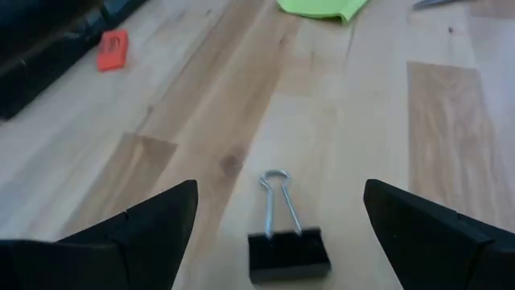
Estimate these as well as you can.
So is the red eraser left of the fingers, or right of them? Reply in plain English.
Left, as far as I can tell.
Measure how far the red eraser sits above or below the gripper's centerline in the wrist view. Round it. Reply in plain English.
I'd say 2 inches up.
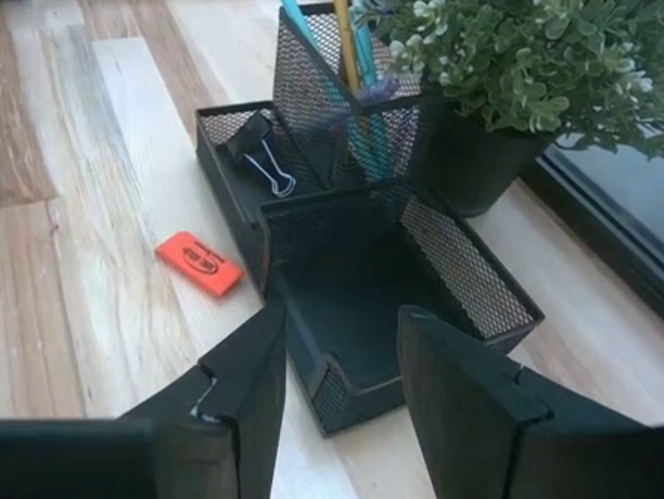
So is the binder clip at (x=252, y=139) left of the fingers, or right of them? Reply in plain English.
Left, as far as I can tell.
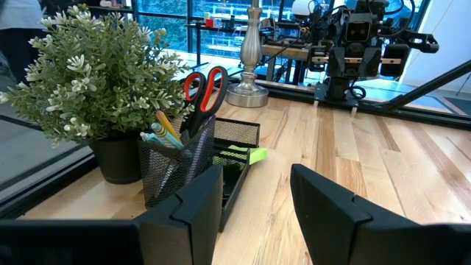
So is the teal pen at (x=163, y=133) left of the fingers, or right of them? Reply in plain English.
Left, as far as I can tell.
